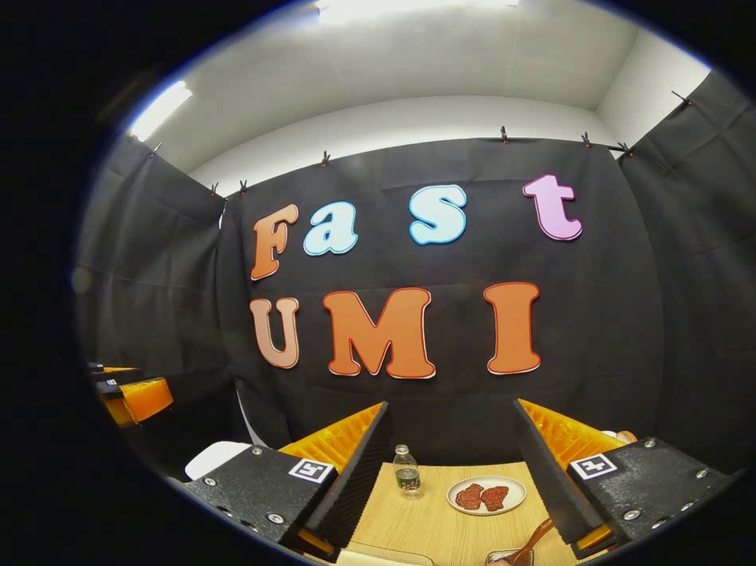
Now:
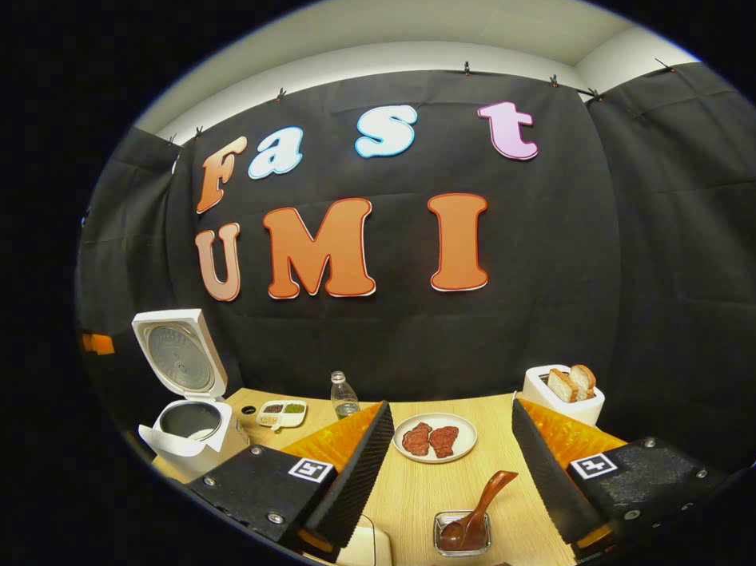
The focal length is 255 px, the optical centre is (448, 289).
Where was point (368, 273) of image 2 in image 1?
[428, 358]
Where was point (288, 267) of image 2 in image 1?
[350, 348]
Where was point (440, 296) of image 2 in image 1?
[496, 378]
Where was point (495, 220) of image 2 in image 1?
[546, 305]
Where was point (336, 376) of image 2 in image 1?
[400, 448]
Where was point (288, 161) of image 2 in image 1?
[344, 241]
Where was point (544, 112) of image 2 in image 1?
[583, 181]
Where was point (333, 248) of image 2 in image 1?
[394, 335]
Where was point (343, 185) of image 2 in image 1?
[401, 273]
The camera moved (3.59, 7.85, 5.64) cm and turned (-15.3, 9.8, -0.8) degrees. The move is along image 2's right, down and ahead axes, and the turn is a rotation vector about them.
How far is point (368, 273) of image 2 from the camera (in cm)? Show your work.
In image 1: (428, 358)
Lens distortion: too large to triangulate
Estimated depth ~ 67.8 cm
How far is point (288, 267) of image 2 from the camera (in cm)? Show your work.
In image 1: (350, 348)
Lens distortion: too large to triangulate
Estimated depth ~ 64.8 cm
